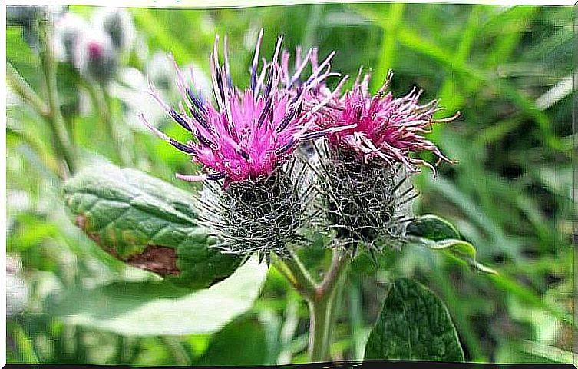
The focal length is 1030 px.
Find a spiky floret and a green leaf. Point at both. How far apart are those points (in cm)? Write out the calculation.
Spiky floret: at (252, 151), depth ≈ 16.1 cm
Green leaf: at (163, 305), depth ≈ 20.6 cm
Offset across the image ≈ 3.5 cm
Depth offset = 20.6 - 16.1 = 4.5 cm
Straight-line distance = sqrt(offset across the image^2 + depth offset^2) = sqrt(3.5^2 + 4.5^2) = 5.7 cm
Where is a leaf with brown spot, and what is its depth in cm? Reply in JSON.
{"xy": [145, 224], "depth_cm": 18.0}
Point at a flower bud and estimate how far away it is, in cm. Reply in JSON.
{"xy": [372, 161], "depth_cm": 16.6}
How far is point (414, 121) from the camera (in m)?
0.166
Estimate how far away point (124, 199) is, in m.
0.182
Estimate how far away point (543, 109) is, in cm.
23.8
